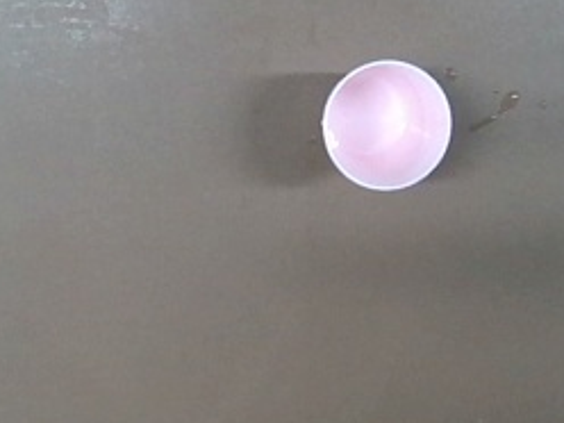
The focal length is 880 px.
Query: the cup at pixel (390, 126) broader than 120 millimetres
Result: no
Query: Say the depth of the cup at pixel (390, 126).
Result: The z-distance from the camera to the cup at pixel (390, 126) is 23.1 inches.
